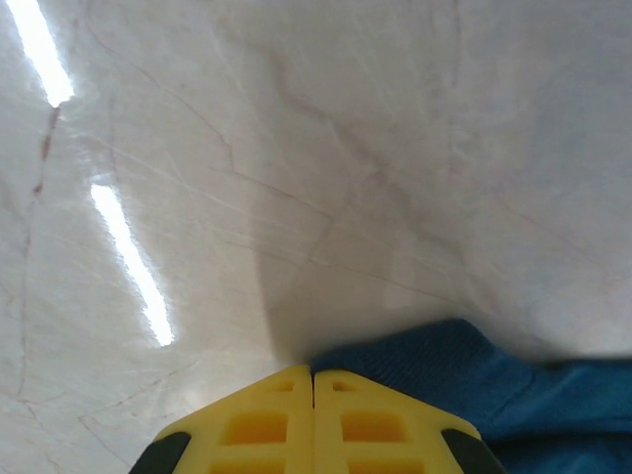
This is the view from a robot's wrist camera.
- depth of the spot at (67, 163)
[millimeters] Digits only.
= 66
- With the spot at (308, 413) as zero, what's the depth of the spot at (570, 425) in millimeters? Digits only.
= 39
- Estimate the depth separation of the spot at (533, 335) relative to the spot at (541, 98). [millimeters] Digits only.
= 29
